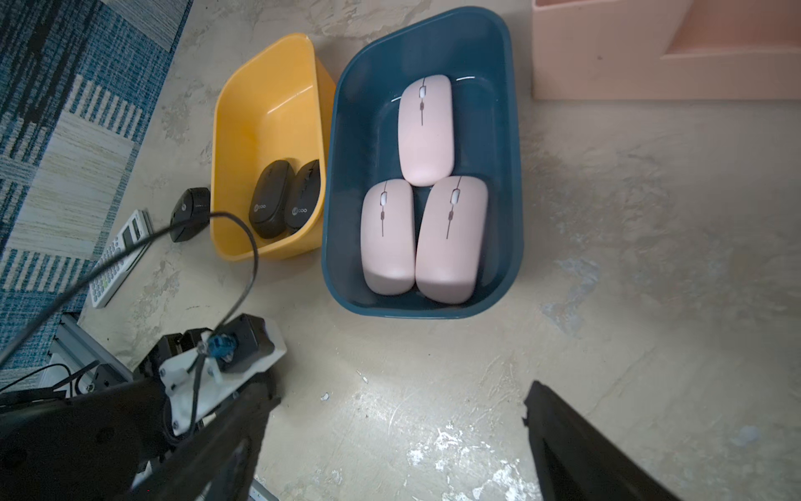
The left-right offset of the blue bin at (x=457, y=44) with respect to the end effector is 5.5cm right.
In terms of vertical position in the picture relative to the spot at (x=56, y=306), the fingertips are further down.
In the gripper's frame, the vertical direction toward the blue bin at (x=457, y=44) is up.
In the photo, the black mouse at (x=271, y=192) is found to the left of the gripper.
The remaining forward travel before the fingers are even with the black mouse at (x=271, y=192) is 28.3cm.
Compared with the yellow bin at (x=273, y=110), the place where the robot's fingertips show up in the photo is lower.
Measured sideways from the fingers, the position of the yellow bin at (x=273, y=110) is 18.3cm left.
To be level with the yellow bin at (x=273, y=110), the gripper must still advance 39.3cm.
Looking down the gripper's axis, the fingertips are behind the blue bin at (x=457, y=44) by 25.3cm.
